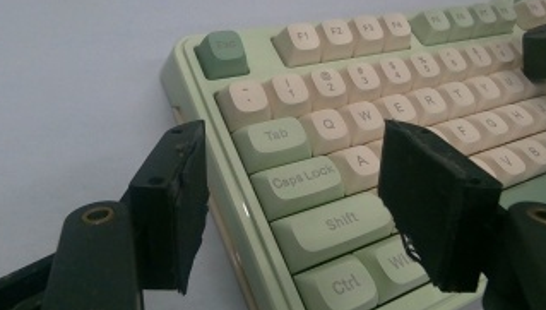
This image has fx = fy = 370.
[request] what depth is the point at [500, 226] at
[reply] 7.1 cm
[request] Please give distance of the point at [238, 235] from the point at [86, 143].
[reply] 8.0 cm
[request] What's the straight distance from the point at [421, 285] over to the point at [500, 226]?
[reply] 6.4 cm
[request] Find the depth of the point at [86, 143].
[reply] 15.5 cm
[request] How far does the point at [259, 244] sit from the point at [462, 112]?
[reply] 11.9 cm
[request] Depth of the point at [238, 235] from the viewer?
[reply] 12.9 cm
